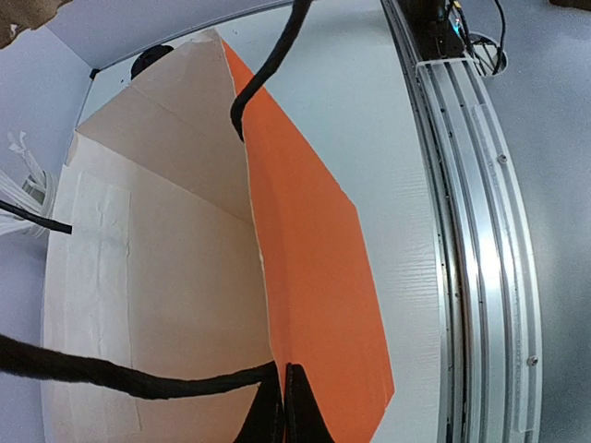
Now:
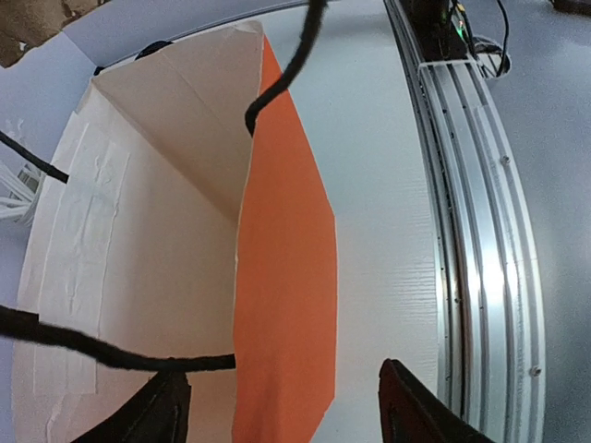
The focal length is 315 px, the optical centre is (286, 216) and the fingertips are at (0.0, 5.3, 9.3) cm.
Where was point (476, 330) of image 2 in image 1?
[476, 323]
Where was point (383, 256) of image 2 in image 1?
[386, 254]
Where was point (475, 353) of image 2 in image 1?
[475, 344]
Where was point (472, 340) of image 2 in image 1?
[472, 332]
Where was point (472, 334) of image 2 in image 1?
[472, 327]
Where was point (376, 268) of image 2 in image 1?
[380, 265]
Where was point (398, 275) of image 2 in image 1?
[401, 272]
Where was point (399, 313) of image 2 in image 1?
[403, 308]
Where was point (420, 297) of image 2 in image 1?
[422, 293]
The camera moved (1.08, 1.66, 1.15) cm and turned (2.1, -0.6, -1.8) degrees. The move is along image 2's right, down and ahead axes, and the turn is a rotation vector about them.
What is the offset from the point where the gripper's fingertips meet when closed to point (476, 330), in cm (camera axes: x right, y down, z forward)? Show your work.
Same point in image 1: (476, 323)
Lens distortion: too large to triangulate
Depth by eye: about 26.7 cm
Right of the camera: about 19.5 cm
Down from the camera: about 11.8 cm
Offset = (right, down, depth) - fingertips = (19.5, 11.8, 26.7) - (0.0, 5.3, 9.3) = (19.5, 6.5, 17.4) cm
If I closed now, would that point be between the fingertips? no
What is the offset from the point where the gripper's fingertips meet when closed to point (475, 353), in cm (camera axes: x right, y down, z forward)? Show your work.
Same point in image 1: (475, 344)
Lens distortion: too large to triangulate
Depth by eye: about 26.0 cm
Right of the camera: about 19.2 cm
Down from the camera: about 14.0 cm
Offset = (right, down, depth) - fingertips = (19.2, 14.0, 26.0) - (0.0, 5.3, 9.3) = (19.2, 8.7, 16.7) cm
If I closed now, would that point be between the fingertips? no
